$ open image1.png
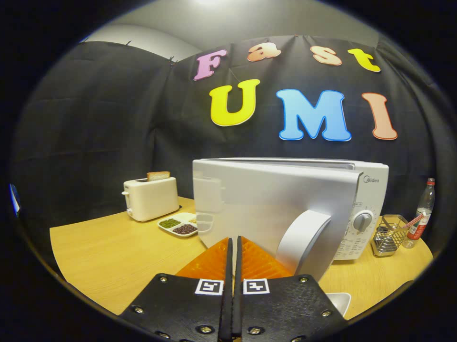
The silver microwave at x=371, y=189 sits 171 mm from the camera.
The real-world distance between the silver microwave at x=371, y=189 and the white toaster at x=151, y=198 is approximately 625 mm.
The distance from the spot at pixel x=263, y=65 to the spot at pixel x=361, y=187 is 897 mm.
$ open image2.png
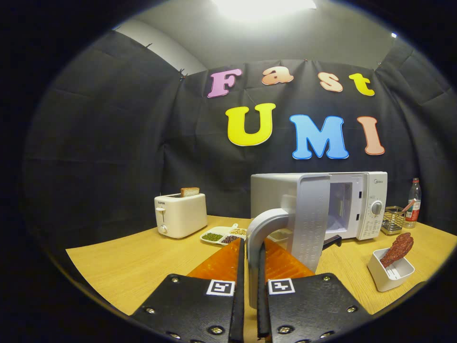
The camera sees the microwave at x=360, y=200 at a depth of 308 mm.
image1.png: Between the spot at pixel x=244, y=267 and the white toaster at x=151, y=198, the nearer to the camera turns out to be the spot at pixel x=244, y=267.
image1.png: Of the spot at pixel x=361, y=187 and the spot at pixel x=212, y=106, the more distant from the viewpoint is the spot at pixel x=212, y=106.
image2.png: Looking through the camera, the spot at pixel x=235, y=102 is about 946 mm away.
